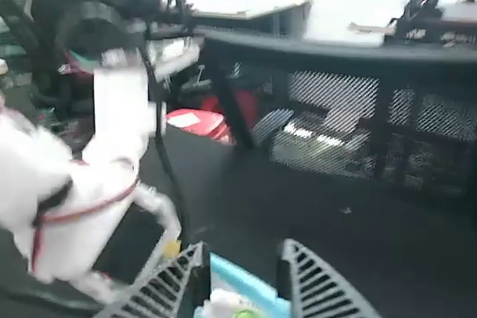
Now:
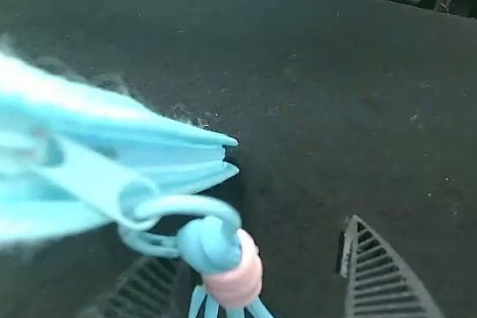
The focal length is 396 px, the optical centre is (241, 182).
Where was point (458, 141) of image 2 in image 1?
out of view
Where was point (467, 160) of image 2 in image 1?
out of view
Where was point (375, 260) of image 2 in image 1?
on the gripper
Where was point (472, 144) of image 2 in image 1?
out of view
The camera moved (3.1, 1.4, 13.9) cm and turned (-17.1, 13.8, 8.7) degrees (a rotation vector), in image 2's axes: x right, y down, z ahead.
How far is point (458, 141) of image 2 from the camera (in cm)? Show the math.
Same point in image 1: out of view, so can't triangulate
Depth by eye: about 26.3 cm
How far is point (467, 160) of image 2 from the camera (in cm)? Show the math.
Same point in image 1: out of view, so can't triangulate
Depth by eye: about 25.3 cm
